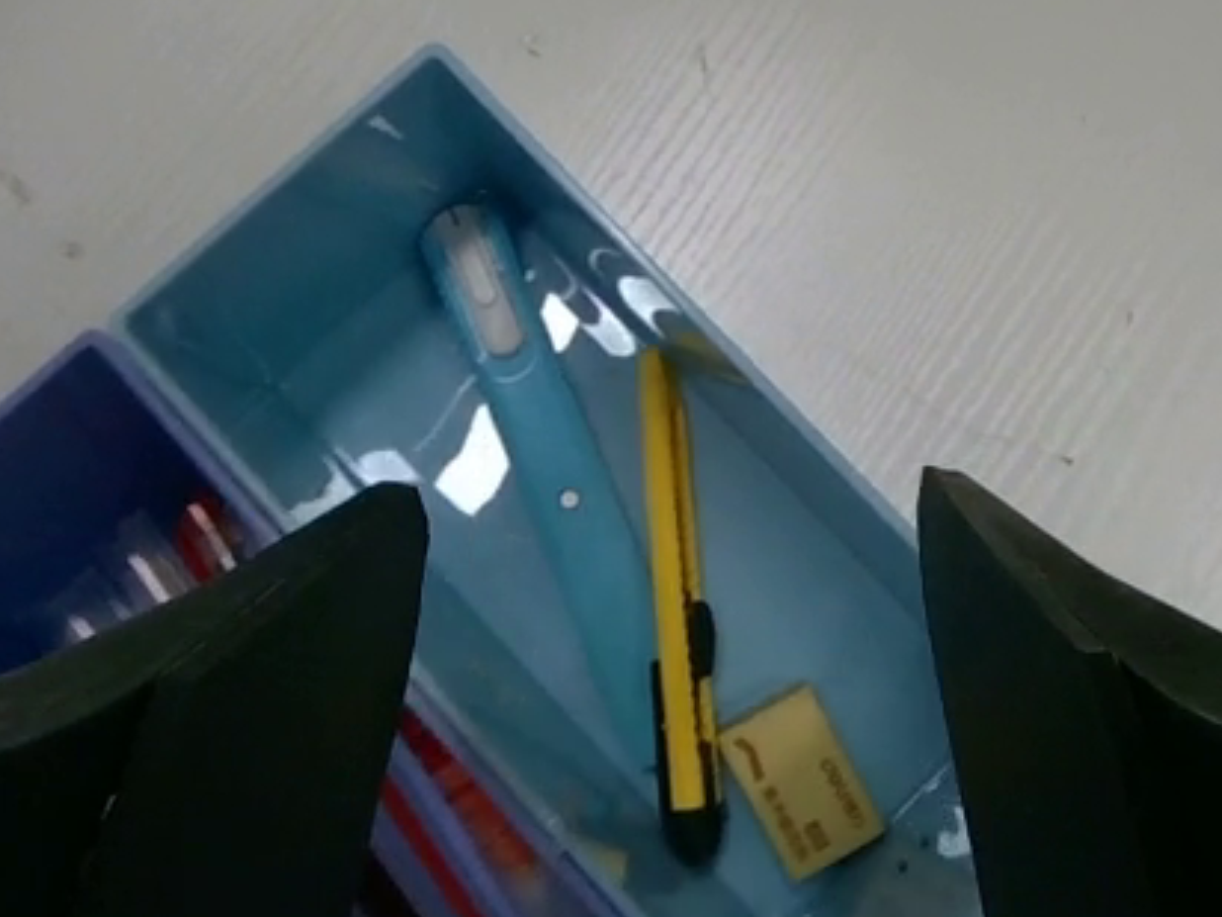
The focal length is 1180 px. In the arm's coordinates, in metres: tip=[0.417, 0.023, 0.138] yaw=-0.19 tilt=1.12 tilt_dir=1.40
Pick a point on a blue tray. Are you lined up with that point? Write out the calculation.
Blue tray: at (301, 342)
Spot straight below the gripper: (705, 561)
Offset right in the image ≈ -0.085 m
Offset up in the image ≈ 0.046 m
Image right, in the arm's axes = (cos(yaw), sin(yaw)) = (cos(-0.19), sin(-0.19)) = (0.982, -0.189)
Image up, in the arm's axes = (-sin(yaw), cos(yaw)) = (0.189, 0.982)
Move = offset right · image right + offset up · image up = -0.085 · (0.982, -0.189) + 0.046 · (0.189, 0.982) = (-0.075, 0.061) m
Target = tip + move = (0.417, 0.023) + (-0.075, 0.061) = (0.342, 0.084) m
Length of the move = √((-0.075)² + 0.061²) = 0.097 m
Lined up (within 0.02 m)? 0.097 ≥ 0.02, so no
